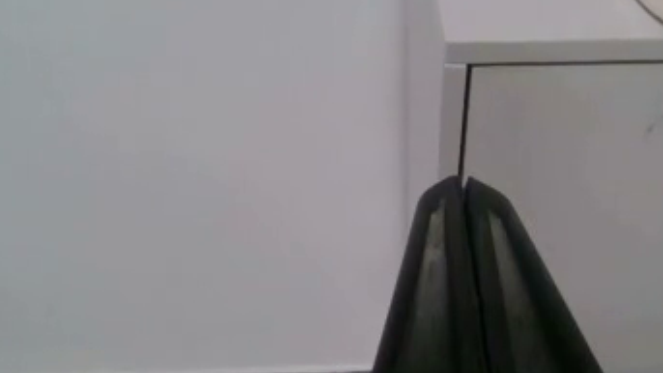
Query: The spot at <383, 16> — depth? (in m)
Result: Looks like 0.471 m.
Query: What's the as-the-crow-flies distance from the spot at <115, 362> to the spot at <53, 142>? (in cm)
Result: ~32.4 cm
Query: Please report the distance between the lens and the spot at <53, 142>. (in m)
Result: That's 0.560 m.
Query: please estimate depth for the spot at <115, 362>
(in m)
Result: Somewhere near 0.771 m.
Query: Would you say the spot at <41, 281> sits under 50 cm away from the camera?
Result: No
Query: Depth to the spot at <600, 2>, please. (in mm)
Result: That's 219 mm.
